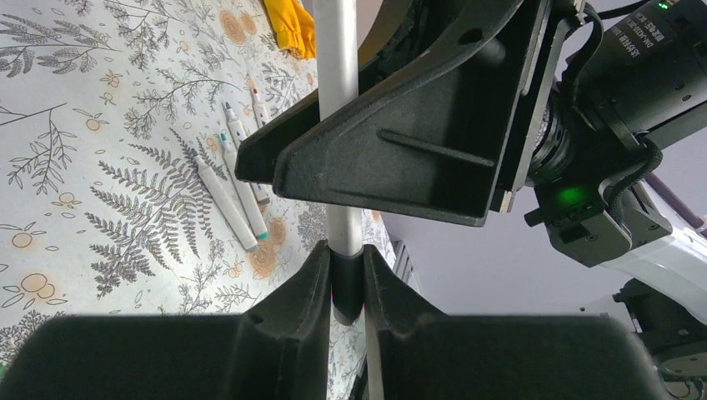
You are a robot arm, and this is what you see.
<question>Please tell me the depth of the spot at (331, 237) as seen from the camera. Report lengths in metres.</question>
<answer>0.125</answer>
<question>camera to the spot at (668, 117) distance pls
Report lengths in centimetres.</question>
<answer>18.3</answer>
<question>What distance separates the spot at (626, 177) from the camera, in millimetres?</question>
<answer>206</answer>
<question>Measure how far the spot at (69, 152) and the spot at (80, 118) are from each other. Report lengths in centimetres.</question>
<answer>2.6</answer>
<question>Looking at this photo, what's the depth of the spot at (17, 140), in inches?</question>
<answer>7.9</answer>
